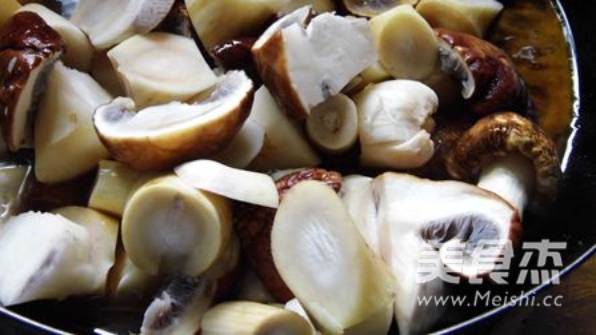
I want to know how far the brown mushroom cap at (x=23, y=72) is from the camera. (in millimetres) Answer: 416
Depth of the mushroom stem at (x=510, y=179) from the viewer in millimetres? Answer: 427
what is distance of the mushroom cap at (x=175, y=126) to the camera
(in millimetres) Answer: 404
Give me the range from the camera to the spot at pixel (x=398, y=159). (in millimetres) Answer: 432
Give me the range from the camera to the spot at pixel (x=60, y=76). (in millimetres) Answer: 433
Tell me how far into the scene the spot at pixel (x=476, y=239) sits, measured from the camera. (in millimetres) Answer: 402
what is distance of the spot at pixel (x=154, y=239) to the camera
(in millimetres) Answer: 397
